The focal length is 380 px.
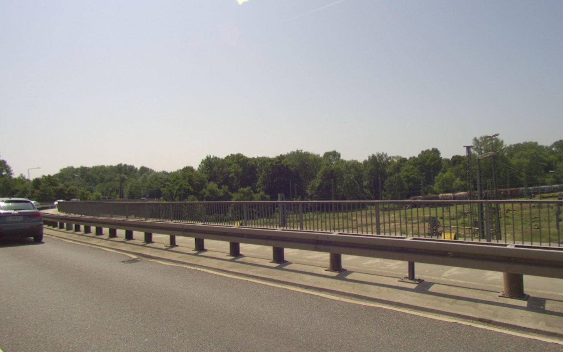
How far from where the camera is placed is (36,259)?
33.3 feet

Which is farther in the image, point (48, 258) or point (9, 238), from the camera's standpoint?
point (9, 238)

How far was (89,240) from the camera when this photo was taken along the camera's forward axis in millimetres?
13636

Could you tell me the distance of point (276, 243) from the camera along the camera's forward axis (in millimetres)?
6991

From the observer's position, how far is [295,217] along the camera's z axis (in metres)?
10.4

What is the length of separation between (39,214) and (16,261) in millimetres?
2805

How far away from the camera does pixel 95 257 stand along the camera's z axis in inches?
405

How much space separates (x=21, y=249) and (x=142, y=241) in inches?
152

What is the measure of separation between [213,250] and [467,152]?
187 ft

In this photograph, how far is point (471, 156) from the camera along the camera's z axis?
57775 millimetres

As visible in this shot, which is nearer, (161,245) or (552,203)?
(552,203)

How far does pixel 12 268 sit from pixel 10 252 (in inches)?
163

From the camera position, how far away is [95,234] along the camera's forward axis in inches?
618

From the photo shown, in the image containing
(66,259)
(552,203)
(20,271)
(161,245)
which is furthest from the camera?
(161,245)

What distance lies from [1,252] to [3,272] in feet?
14.9

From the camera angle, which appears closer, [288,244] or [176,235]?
[288,244]

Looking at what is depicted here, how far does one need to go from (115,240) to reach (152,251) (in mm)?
3413

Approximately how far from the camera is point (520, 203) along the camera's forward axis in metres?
6.89

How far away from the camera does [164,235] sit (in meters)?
9.55

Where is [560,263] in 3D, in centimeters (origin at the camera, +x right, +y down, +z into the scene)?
(305, 93, 413)

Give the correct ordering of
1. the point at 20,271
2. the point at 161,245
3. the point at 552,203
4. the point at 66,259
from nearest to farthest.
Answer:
the point at 552,203 < the point at 20,271 < the point at 66,259 < the point at 161,245

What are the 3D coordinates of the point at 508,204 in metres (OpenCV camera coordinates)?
(4.20, 0.52, 7.03)

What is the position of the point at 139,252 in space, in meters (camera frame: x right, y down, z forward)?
(-3.80, 1.98, 10.06)
